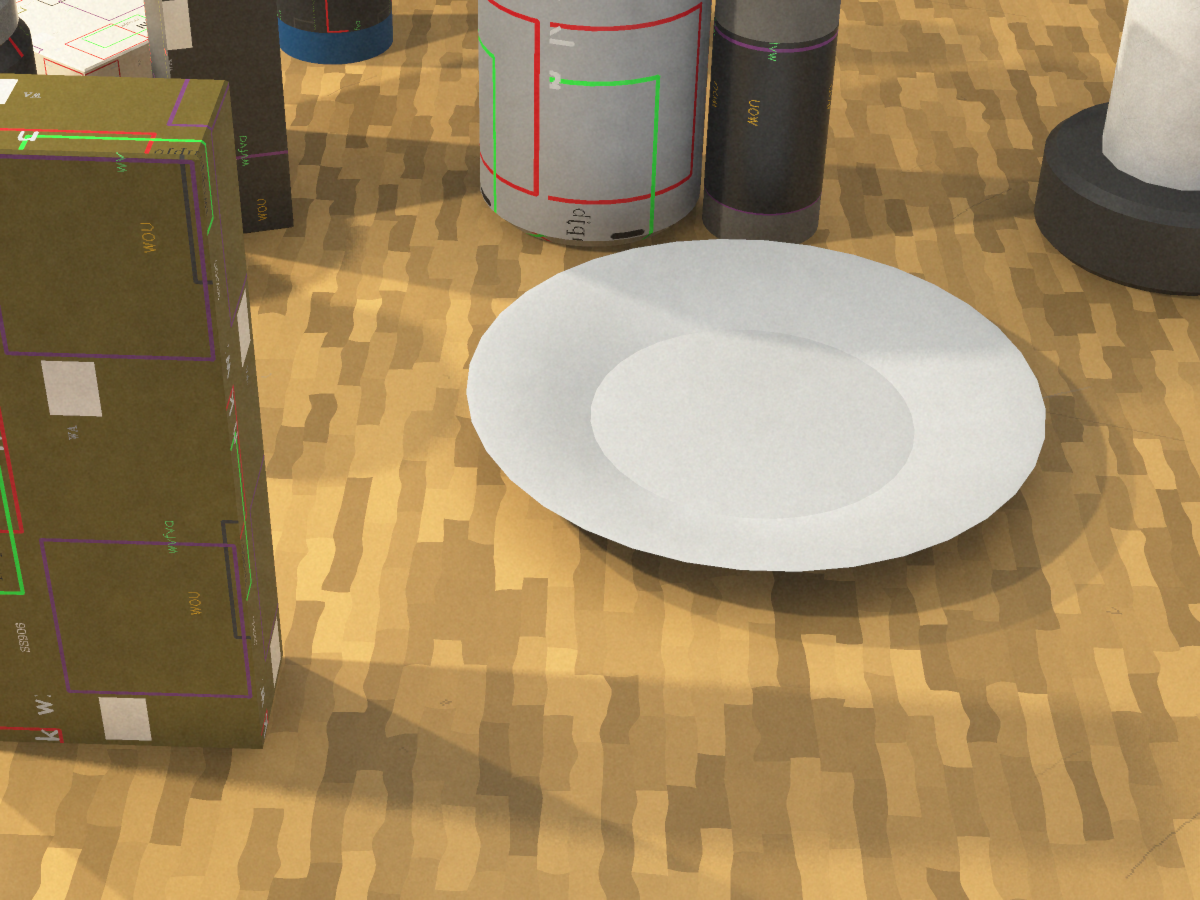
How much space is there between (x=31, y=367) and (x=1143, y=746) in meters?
0.314

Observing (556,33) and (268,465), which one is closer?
(268,465)

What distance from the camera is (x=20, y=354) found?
46.9 cm

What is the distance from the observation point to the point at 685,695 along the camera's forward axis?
22.34 inches

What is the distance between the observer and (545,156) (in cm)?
73.9

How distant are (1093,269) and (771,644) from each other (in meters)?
0.248

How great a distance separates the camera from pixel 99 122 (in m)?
0.449

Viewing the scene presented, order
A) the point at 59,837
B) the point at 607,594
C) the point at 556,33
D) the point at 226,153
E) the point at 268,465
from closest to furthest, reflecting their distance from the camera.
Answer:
the point at 226,153, the point at 59,837, the point at 607,594, the point at 268,465, the point at 556,33

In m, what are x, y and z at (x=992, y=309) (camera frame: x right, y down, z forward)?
(0.144, -0.052, 0.736)

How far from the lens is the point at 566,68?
715mm

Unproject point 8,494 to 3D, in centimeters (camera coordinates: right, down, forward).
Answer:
(-14.6, 1.1, 49.4)

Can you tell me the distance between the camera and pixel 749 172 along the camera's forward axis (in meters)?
0.748

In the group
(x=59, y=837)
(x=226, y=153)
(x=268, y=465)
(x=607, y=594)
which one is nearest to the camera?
(x=226, y=153)

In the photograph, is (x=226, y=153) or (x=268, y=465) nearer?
(x=226, y=153)

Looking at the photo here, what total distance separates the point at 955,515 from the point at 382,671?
0.180 metres

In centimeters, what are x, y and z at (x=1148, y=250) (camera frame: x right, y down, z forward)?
(20.1, -7.3, 73.5)

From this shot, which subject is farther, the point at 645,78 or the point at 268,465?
the point at 645,78

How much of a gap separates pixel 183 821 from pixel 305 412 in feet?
0.608

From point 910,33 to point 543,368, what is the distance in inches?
13.36

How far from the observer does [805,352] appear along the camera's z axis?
0.703m

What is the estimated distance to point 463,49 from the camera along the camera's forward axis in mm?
901

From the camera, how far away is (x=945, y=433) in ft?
2.160
